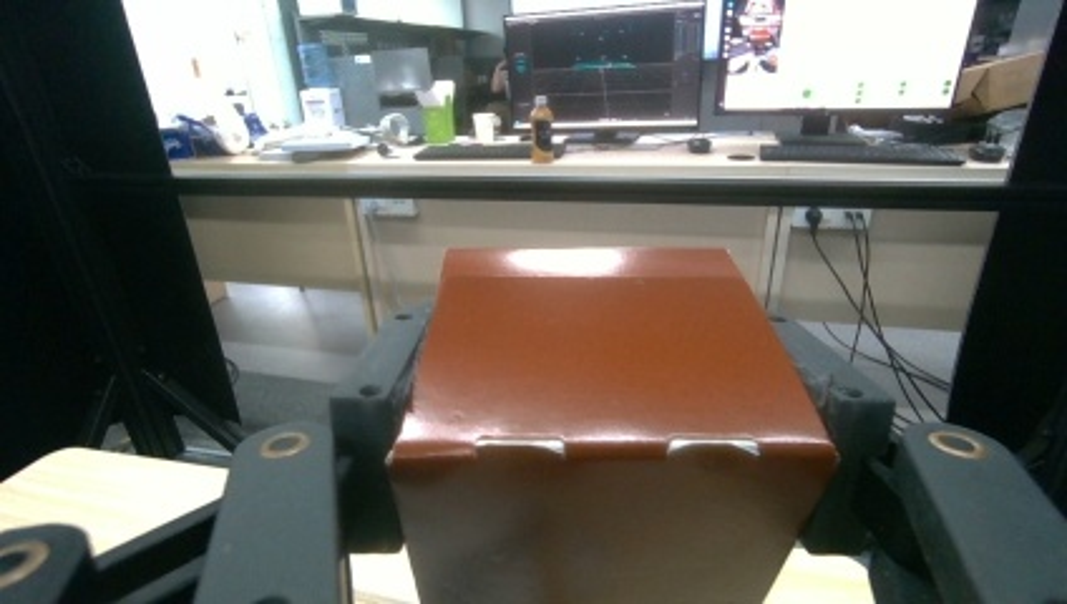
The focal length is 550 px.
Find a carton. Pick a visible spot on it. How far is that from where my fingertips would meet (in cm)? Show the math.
Where the fingertips would meet: at (576, 335), depth ≈ 11.2 cm
Carton: at (612, 459), depth ≈ 6.6 cm
Forward = object depth − fingertip depth = 6.6 − 11.2 = -4.6 cm
Right of the fingertips ≈ 0.1 cm
Down from the fingertips ≈ 1.2 cm
Straight-line distance = √(forward² + right² + down²) = √((-4.6)² + 0.1² + 1.2²) = 4.8 cm
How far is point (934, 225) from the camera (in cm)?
128.0
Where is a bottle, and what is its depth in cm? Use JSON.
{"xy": [542, 117], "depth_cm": 136.1}
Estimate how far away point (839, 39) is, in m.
1.447
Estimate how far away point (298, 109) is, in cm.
407.3
